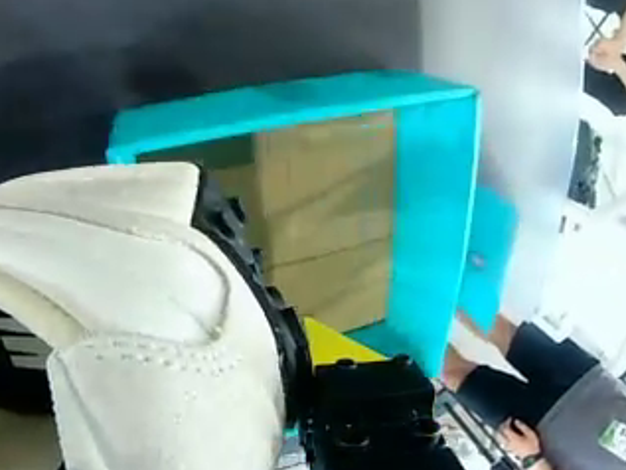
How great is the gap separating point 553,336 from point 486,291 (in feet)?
0.999

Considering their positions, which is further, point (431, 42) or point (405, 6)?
point (431, 42)

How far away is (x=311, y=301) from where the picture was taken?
0.539 m

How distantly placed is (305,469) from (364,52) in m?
2.445

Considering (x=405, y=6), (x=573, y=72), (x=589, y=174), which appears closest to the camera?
(x=405, y=6)

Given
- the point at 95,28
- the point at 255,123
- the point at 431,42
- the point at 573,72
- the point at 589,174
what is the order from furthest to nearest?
the point at 589,174 > the point at 573,72 > the point at 431,42 > the point at 95,28 > the point at 255,123

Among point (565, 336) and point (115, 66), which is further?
point (565, 336)

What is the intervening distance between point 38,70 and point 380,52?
355mm

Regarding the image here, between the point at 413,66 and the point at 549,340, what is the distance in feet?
3.826

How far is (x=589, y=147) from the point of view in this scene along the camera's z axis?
1395 mm

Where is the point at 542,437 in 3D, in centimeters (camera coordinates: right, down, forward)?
(72.1, 65.5, 104.8)

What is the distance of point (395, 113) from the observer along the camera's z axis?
1.479 ft

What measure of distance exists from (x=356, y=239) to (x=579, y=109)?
0.499m

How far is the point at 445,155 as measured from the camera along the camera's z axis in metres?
0.392

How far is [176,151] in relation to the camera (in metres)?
0.380

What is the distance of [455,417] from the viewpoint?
2.505 m

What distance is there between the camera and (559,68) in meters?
0.556

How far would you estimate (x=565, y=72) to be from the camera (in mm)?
566

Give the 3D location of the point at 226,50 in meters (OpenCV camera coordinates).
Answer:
(-0.081, -0.174, 0.360)

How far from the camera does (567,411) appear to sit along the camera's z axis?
3.331 feet

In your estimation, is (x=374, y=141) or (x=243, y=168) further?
(x=374, y=141)

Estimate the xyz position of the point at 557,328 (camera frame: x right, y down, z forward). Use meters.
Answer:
(0.765, 0.318, 1.120)

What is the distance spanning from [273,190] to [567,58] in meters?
0.540
